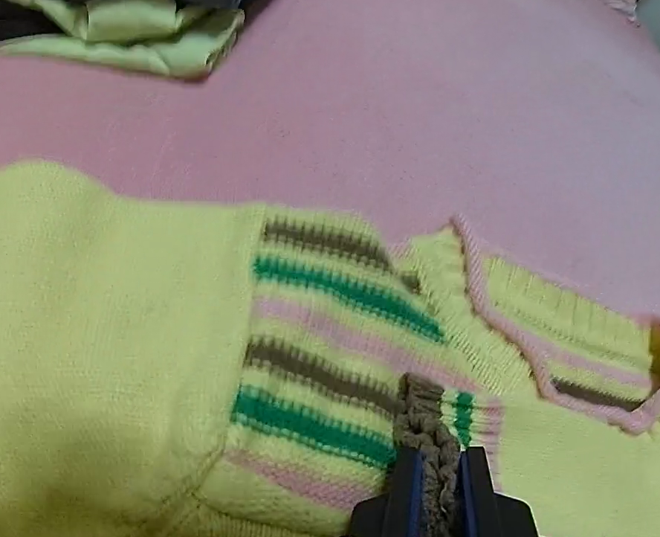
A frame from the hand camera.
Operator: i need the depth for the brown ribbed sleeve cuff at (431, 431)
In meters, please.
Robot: around 0.115 meters
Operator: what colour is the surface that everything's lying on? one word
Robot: pink
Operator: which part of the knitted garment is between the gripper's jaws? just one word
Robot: cuff
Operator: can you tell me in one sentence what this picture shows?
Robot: a gripper is at the brown edge of a pale yellow knitted garment with brown, green and pink stripes, laid out on a pink surface with some other folded cloth at the top left.
